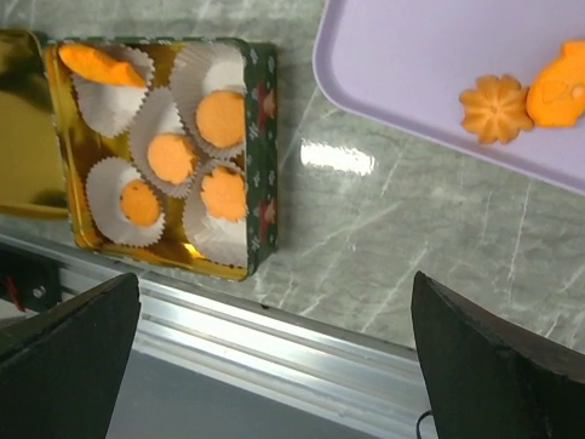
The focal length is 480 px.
(1) Distance the end effector must still advance to draw level with the flower-shaped cookie located at <495, 113>?
(A) 321 mm
(B) 111 mm
(C) 158 mm
(D) 225 mm
Solution: (C) 158 mm
(2) The lilac plastic tray located at <426, 16> closer than 90 mm to the fingertips?
(A) No
(B) Yes
Solution: (A) No
(3) Which way is the flower-shaped cookie located at <495, 113> from the gripper, left or right?
(A) left
(B) right
Solution: (B) right
